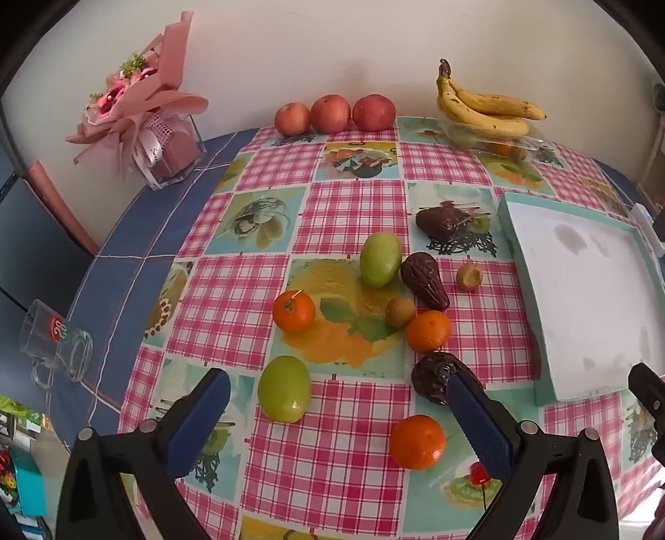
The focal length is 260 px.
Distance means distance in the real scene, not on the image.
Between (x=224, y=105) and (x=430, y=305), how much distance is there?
59.2 centimetres

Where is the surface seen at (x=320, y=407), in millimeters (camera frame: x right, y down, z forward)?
(-9, 103, 176)

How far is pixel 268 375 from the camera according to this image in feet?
0.551

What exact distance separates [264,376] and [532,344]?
221 millimetres

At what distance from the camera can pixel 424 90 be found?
39.8 centimetres

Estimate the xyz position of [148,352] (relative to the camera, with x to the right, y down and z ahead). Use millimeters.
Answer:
(-204, 86, 224)

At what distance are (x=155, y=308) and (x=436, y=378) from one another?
303mm

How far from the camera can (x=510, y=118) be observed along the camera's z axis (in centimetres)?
29.7

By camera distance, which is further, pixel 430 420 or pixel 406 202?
pixel 406 202

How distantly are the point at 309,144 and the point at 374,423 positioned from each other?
0.409m

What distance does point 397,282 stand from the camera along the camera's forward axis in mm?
230

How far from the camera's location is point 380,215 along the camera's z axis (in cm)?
28.4

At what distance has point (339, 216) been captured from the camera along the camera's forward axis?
0.291m

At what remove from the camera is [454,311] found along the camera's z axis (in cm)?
20.5

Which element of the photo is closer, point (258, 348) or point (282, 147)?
point (258, 348)

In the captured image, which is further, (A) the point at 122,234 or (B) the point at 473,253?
(A) the point at 122,234

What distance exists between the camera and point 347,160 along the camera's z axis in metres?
0.352
